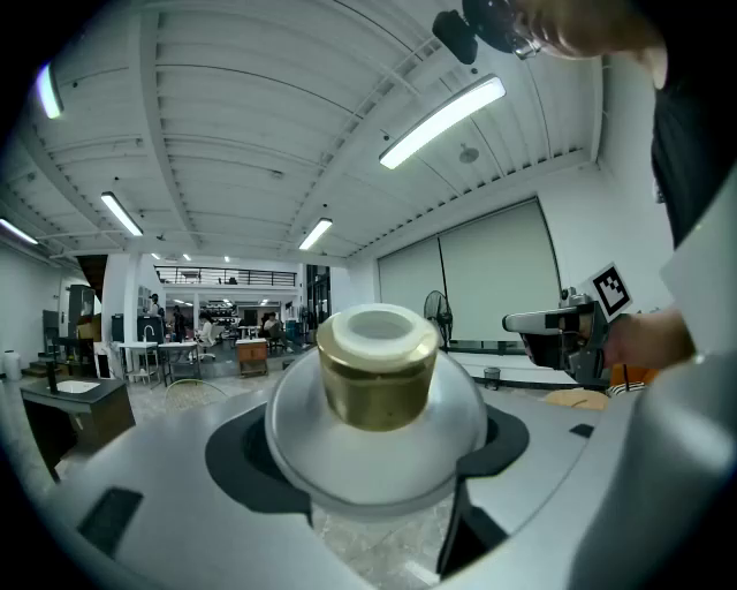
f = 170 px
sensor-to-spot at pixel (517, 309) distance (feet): 7.1
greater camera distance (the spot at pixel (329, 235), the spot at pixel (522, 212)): spot at pixel (329, 235)
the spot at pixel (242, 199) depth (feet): 6.8
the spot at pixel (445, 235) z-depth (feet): 10.1
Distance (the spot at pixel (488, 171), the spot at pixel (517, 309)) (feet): 6.7
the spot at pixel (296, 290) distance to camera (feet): 24.1
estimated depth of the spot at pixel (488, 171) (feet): 6.0
